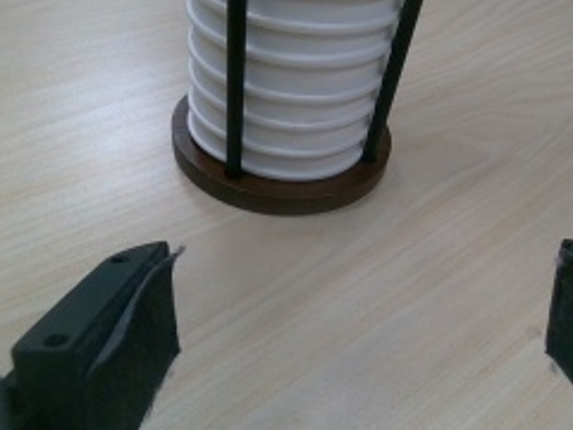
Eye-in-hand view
**Question:** What's the distance to the spot at 464,316 from the camera position? Give it in mm. No need to be exact.
**Answer:** Roughly 198 millimetres

**Question:** From the camera, how far is the spot at 340,166? Give it in mm. No need to be exact.
**Answer:** Roughly 232 millimetres

**Question:** Report the depth value at the spot at 3,37. Give it in mm. No need to be exact.
**Answer:** Roughly 316 millimetres

